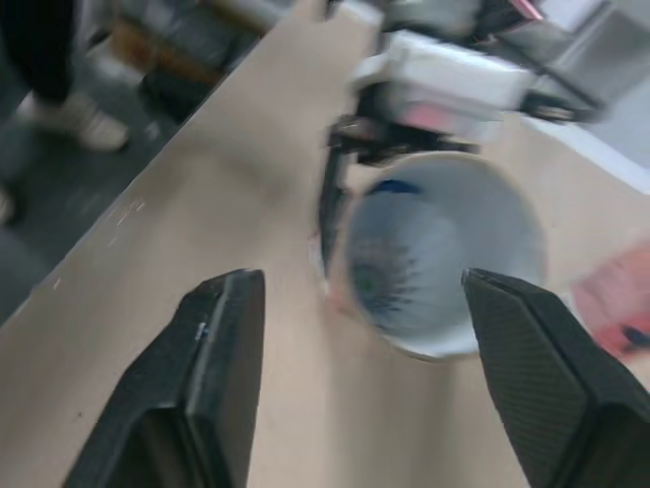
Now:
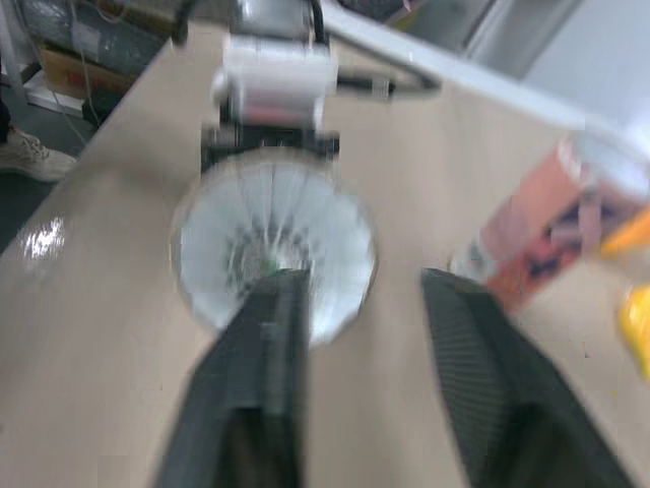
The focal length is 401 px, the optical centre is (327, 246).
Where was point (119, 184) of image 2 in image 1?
[210, 167]
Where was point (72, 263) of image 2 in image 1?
[157, 242]
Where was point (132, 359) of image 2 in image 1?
hidden
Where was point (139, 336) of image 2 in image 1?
hidden
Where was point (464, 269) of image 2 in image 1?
hidden
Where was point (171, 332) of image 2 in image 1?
hidden
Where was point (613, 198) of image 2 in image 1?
out of view
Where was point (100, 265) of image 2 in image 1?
[184, 250]
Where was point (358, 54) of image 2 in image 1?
hidden
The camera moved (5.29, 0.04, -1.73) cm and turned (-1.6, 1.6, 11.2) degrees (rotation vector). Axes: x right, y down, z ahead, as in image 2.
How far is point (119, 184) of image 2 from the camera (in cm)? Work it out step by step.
Same point in image 1: (210, 167)
Lens distortion: small
With the camera's turn undone = (210, 167) rotated by (1.6, -1.6, -11.2) degrees = (183, 180)
Disparity in x = 183 - 119 = 64 px
Pixels from centre = 183 - 327 = -144 px
Depth = (focal length * move right - pixels from centre * move ahead) / disparity = (401 * 5.29 - (-144) * (-1.73)) / 64 = (2121.29 - 249.12) / 64 = 1872.17 / 64 = 29.3 cm
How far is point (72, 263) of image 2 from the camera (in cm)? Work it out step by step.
Same point in image 1: (157, 242)
Lens distortion: small
With the camera's turn undone = (157, 242) rotated by (1.6, -1.6, -11.2) degrees = (145, 265)
Disparity in x = 145 - 72 = 73 px
Pixels from centre = 145 - 327 = -182 px
Depth = (focal length * move right - pixels from centre * move ahead) / disparity = (401 * 5.29 - (-182) * (-1.73)) / 73 = (2121.29 - 314.86) / 73 = 1806.43 / 73 = 24.7 cm
